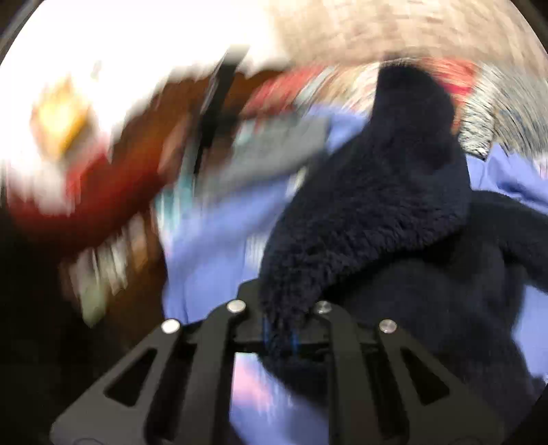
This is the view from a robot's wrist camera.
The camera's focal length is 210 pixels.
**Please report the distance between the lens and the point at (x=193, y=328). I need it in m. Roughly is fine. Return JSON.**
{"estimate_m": 0.07}

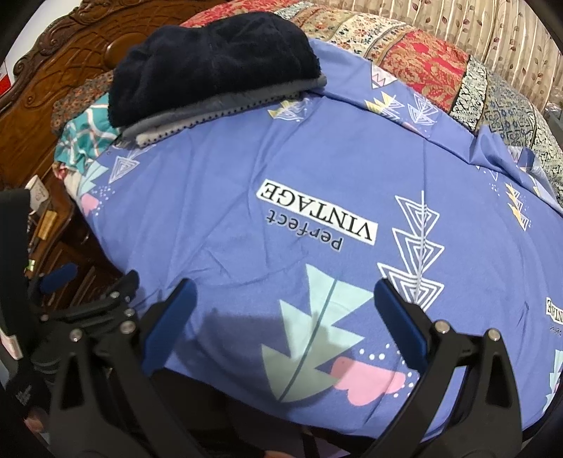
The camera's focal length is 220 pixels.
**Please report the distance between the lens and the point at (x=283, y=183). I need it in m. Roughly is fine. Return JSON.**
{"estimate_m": 0.33}

